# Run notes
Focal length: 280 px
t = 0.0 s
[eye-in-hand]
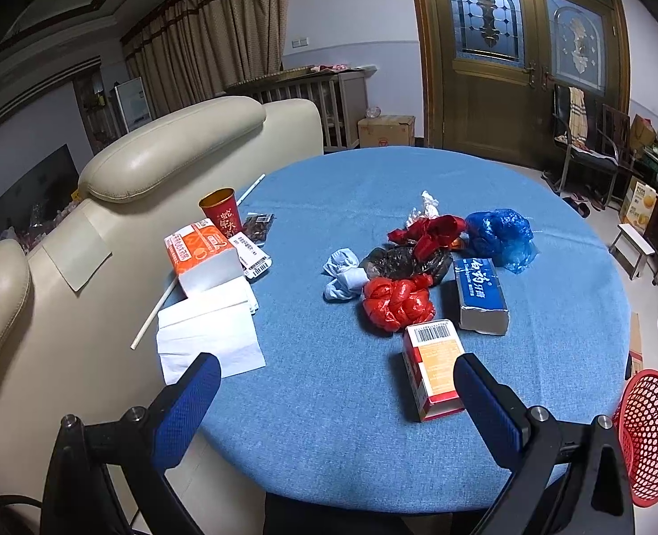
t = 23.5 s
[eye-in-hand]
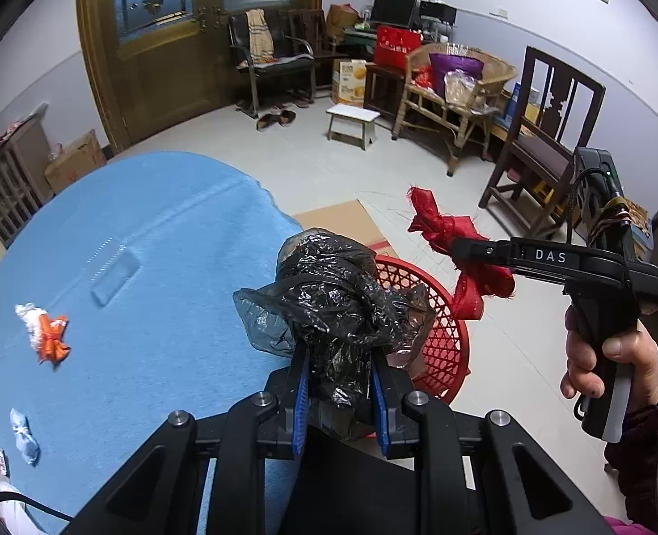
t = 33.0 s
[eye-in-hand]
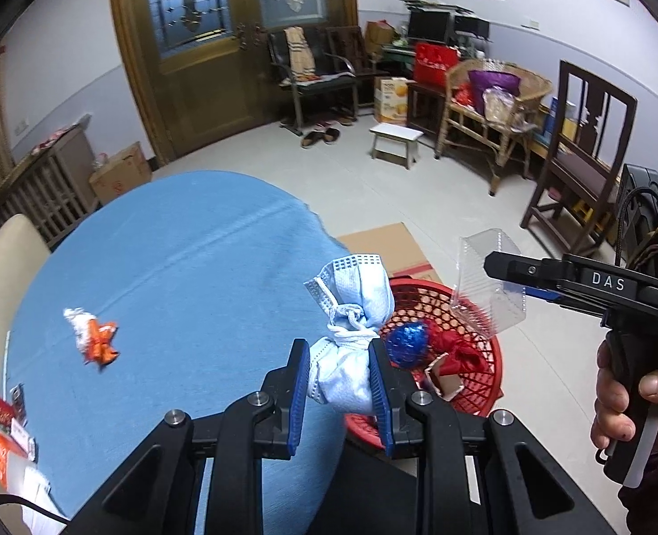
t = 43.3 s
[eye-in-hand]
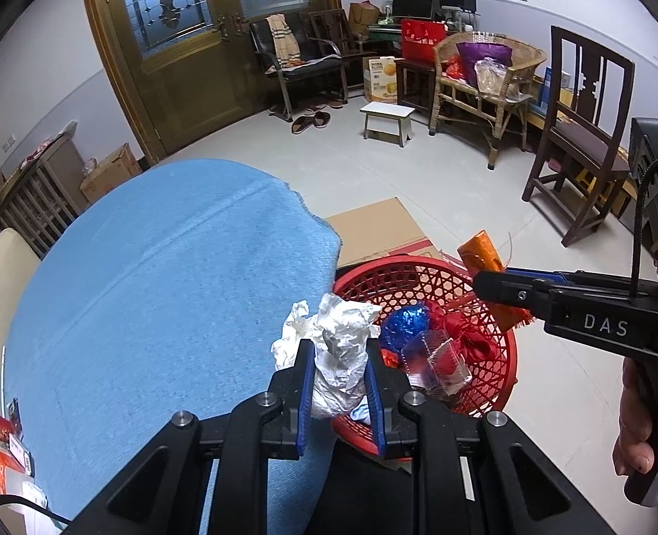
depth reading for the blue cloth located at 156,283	32 centimetres
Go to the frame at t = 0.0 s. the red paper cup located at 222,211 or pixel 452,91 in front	the red paper cup located at 222,211
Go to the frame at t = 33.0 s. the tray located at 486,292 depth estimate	17 centimetres
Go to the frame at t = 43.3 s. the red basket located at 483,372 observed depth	28 centimetres
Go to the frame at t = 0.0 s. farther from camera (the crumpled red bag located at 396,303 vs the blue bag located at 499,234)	the blue bag
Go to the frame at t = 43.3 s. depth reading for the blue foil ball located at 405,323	35 centimetres
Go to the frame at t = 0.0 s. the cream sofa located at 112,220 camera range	39 centimetres
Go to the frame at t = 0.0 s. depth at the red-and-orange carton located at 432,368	21 centimetres
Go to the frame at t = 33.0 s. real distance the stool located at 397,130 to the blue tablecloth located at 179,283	160 centimetres
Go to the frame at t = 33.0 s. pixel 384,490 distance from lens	22 centimetres
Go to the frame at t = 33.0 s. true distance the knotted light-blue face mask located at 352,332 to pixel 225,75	266 centimetres
